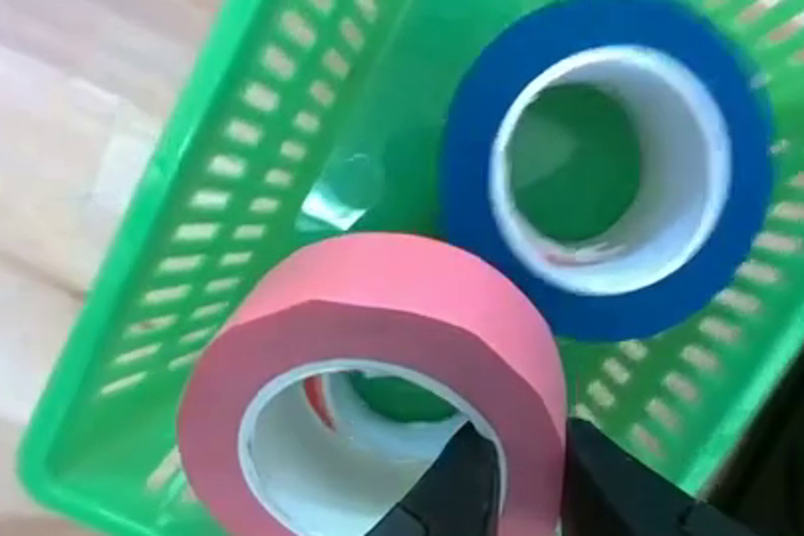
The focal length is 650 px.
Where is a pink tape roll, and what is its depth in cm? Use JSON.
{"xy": [386, 302], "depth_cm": 8.9}
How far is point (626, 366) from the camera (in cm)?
16.6
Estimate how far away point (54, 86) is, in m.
0.154
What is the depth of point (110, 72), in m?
0.154
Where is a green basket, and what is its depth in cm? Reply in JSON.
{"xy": [310, 110], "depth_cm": 15.6}
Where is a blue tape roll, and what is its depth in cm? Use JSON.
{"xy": [632, 44], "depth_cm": 10.6}
